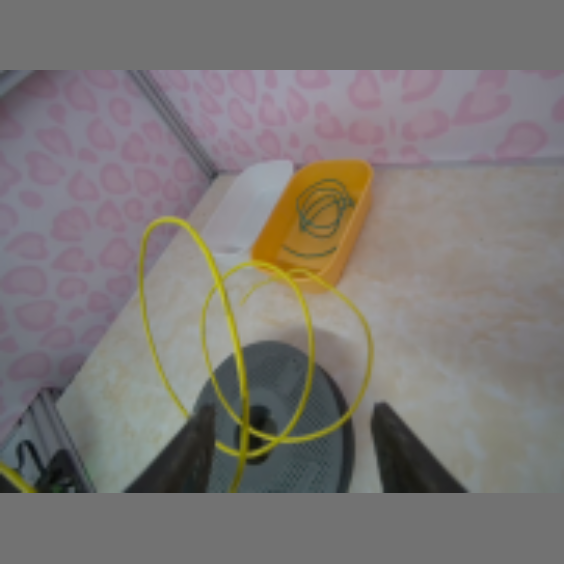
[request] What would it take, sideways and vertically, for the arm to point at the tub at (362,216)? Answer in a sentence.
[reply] The move is 124 mm to the right and 1 mm up.
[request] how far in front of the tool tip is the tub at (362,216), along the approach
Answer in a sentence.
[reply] That'd be 341 mm.
